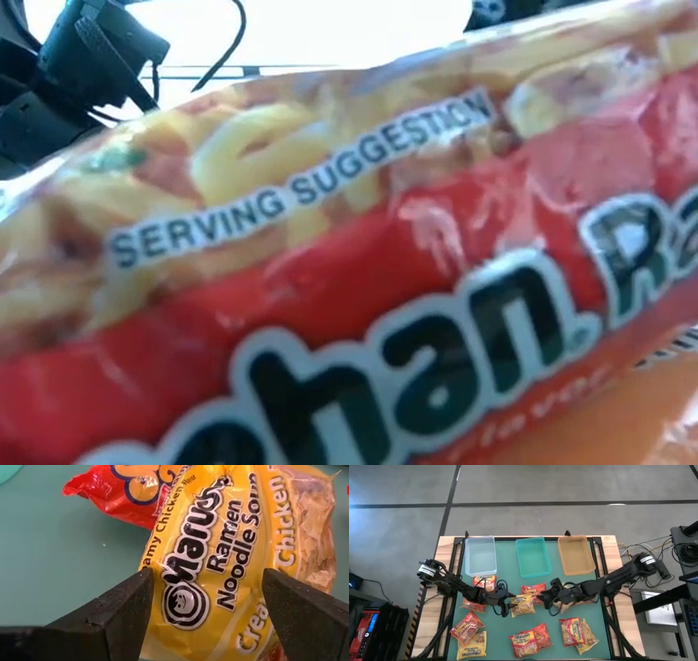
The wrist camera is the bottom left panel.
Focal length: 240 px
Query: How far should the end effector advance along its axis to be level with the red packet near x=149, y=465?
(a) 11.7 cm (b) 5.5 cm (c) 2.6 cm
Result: b
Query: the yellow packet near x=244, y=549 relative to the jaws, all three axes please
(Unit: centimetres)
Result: Right: 1.5 cm, up: 1.4 cm, forward: 0.1 cm
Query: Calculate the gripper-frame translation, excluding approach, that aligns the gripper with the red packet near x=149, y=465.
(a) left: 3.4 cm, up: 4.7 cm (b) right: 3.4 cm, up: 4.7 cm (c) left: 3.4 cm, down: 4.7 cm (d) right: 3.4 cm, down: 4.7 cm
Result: a
